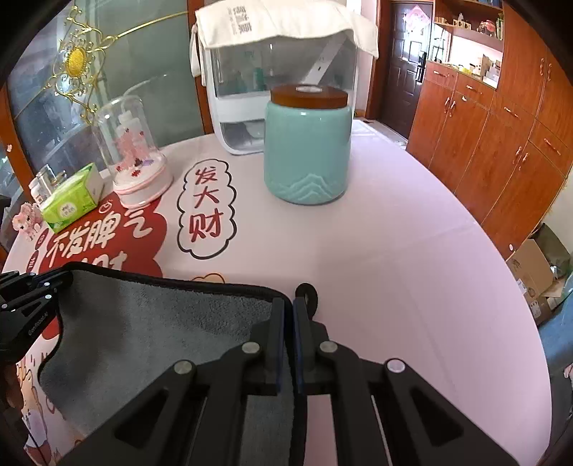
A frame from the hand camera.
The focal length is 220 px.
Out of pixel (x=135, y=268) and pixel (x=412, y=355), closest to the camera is pixel (x=412, y=355).
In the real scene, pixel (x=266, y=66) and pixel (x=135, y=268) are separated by 35 cm, point to point.
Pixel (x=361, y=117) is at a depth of 261 cm.
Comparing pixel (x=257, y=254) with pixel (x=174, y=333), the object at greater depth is pixel (x=257, y=254).
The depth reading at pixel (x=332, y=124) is 20 cm.
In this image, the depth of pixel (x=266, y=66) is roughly 26 cm.
